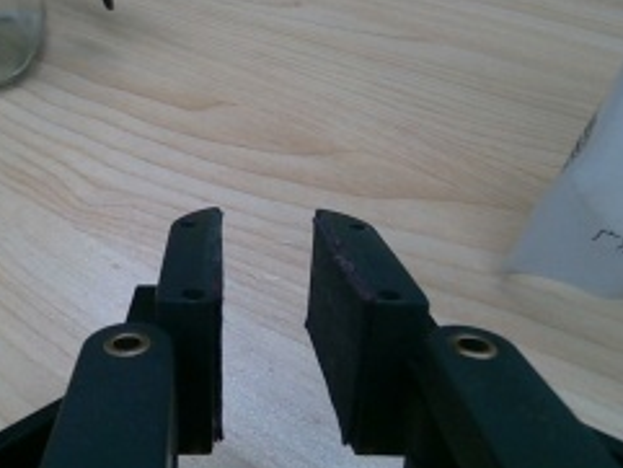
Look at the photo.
**The spot at (x=120, y=84) is it farther from camera than the spot at (x=363, y=283)?**
yes

**the depth at the spot at (x=458, y=283) (centimeters)? Number only.**
17.3

**Distance from camera: which is greater, the spot at (x=582, y=73) or the spot at (x=474, y=161)?**
spot at (x=582, y=73)

**Depth reading at the spot at (x=290, y=42) (centimeters)? Number only.**
26.0

**Give me the depth of the spot at (x=174, y=55). Measure in centimeters. Number only.**
24.2

